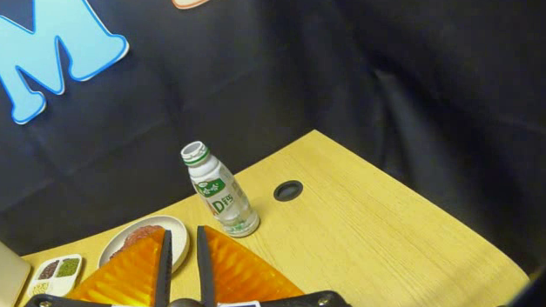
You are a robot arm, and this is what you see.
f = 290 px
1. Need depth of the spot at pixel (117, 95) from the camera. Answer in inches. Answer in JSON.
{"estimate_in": 19.9}
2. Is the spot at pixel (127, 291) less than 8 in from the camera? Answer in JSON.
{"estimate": true}
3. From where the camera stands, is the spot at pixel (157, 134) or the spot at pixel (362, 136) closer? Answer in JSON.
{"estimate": "spot at pixel (157, 134)"}
